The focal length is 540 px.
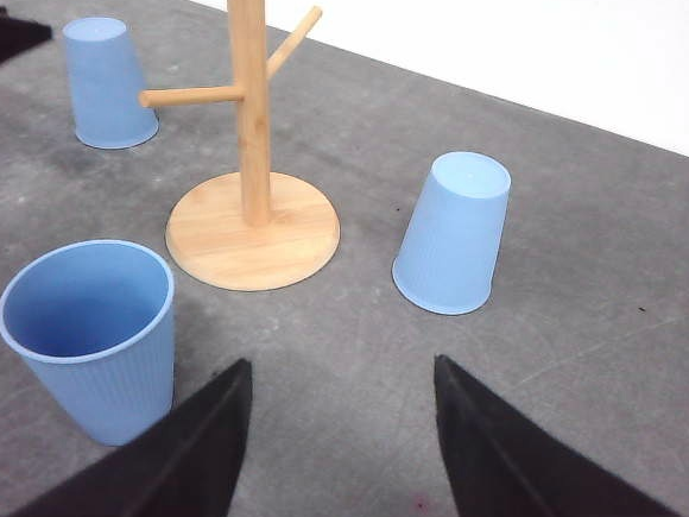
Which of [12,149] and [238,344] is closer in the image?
[238,344]

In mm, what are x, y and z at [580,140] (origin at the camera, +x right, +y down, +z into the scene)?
(278, -139, 634)

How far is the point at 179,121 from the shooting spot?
60.1 centimetres

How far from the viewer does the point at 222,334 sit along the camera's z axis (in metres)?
0.397

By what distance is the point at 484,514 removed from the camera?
93mm

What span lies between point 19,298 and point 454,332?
290mm

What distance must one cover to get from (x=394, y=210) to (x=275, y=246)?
0.431 feet

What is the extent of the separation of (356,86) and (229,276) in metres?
0.374

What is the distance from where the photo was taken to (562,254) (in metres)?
0.490

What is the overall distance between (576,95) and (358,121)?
27.2 centimetres

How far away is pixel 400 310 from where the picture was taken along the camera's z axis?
0.427 meters

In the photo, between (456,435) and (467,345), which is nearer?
(456,435)

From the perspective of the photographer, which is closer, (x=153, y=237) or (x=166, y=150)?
(x=153, y=237)

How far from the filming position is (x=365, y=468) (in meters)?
0.334

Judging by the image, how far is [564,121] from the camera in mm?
665

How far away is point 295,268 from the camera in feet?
1.444

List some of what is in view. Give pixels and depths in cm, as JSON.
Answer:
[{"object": "upright cup", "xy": [89, 333], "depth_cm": 33.7}, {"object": "wooden peg stand", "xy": [251, 119], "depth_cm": 38.2}, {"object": "dark table", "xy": [594, 308], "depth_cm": 44.5}]

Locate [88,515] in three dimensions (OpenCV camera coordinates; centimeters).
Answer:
(-3.2, 3.2, 6.8)
